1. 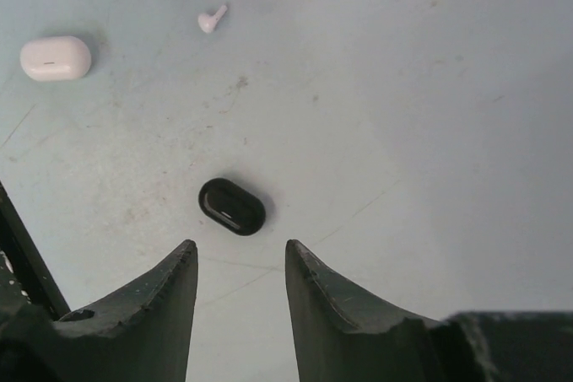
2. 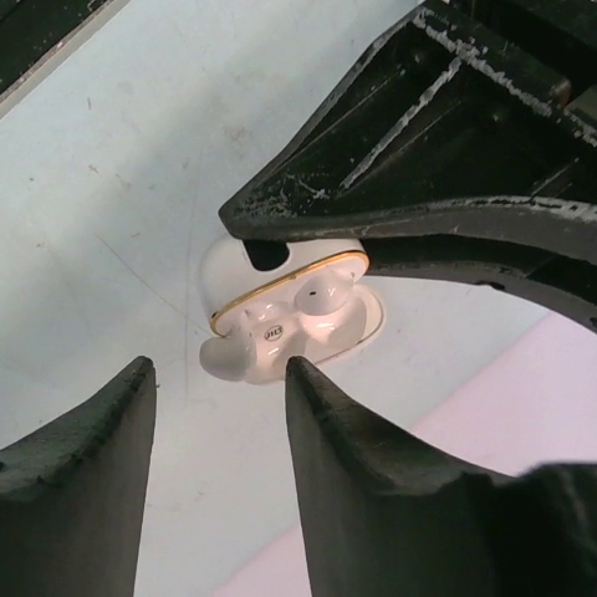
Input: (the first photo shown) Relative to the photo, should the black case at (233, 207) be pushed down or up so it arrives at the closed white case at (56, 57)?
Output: Up.
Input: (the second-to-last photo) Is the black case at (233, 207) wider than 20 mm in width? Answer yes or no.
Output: Yes.
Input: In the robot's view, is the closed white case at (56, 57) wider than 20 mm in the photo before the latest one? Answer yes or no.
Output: Yes.
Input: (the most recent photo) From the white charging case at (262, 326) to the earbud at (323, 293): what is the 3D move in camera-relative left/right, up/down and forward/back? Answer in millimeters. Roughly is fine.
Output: 18 mm right, 10 mm up and 8 mm back.
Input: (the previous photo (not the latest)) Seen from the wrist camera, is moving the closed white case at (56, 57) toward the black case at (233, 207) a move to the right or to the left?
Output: Right.
